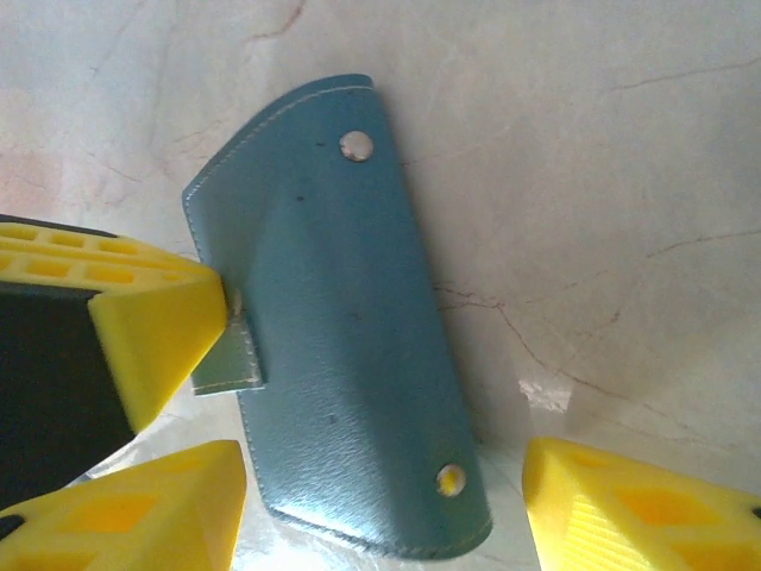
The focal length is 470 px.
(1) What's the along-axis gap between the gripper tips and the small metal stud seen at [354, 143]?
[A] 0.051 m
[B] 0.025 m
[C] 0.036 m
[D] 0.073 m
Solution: C
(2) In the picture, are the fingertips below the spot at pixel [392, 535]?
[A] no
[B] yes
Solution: A
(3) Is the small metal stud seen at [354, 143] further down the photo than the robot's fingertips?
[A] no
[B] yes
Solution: A
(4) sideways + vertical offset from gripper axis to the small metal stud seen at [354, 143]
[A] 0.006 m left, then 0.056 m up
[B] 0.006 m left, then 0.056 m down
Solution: A
